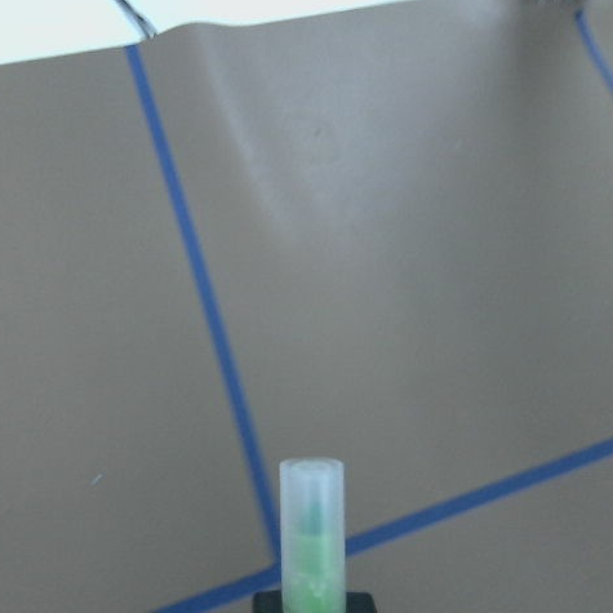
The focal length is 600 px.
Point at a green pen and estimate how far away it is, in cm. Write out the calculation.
Pixel: (312, 515)
Edges: (282, 536), (344, 535)
Span in the image = sqrt((344 - 282)^2 + (536 - 535)^2) = 62 px
True span ≈ 1.6 cm
Depth = focal length * true span / span in the image = 600 * 1.6 / 62 = 15.5 cm
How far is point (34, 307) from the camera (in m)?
0.380
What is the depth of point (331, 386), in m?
0.383
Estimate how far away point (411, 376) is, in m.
0.392
